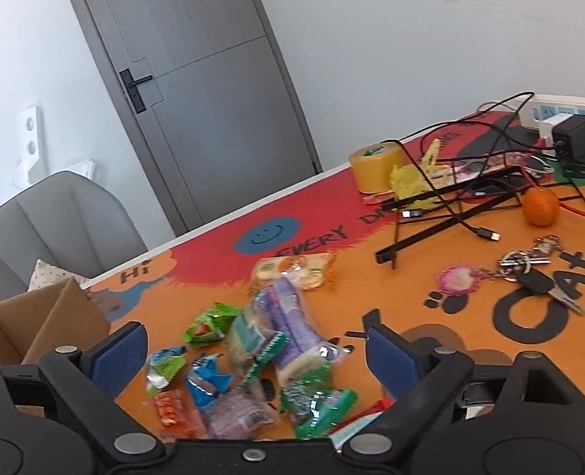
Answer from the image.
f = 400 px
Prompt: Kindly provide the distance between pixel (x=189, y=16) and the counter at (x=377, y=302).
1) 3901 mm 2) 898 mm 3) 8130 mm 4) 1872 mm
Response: 4)

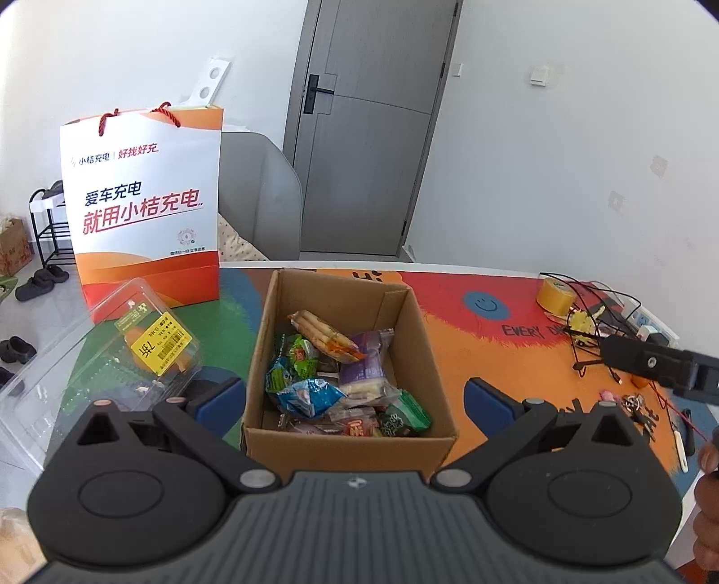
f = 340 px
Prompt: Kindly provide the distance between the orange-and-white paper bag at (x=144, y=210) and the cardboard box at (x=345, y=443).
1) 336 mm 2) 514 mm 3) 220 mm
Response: 1)

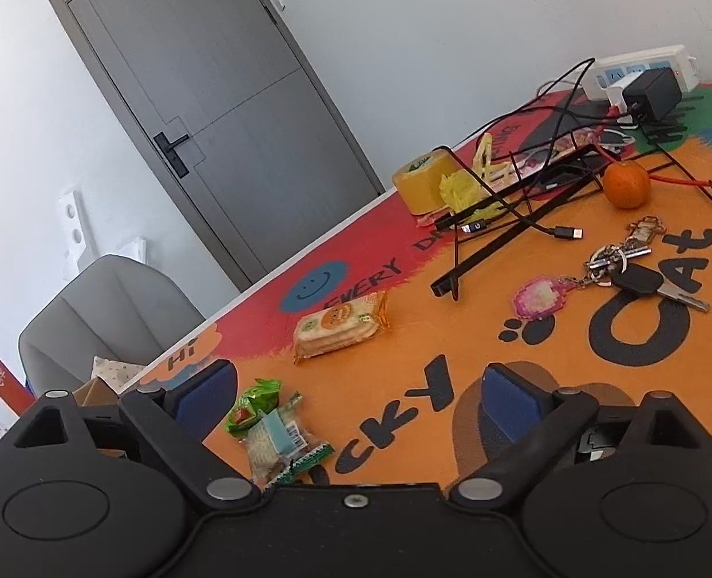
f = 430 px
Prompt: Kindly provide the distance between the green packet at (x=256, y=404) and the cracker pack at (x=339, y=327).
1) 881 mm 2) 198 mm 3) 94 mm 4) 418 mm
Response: 3)

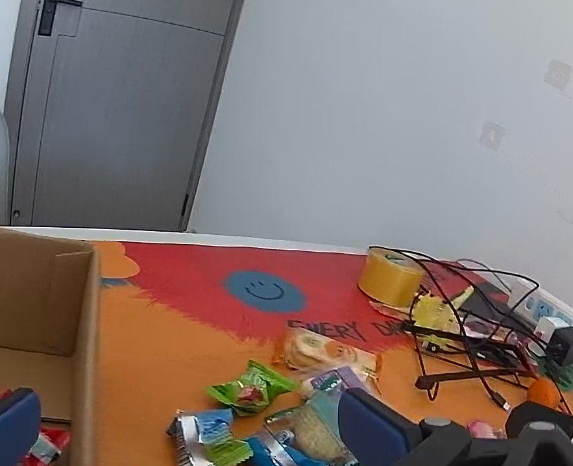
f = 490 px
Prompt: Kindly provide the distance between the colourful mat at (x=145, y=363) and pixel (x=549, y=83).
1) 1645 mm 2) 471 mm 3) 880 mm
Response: 3)

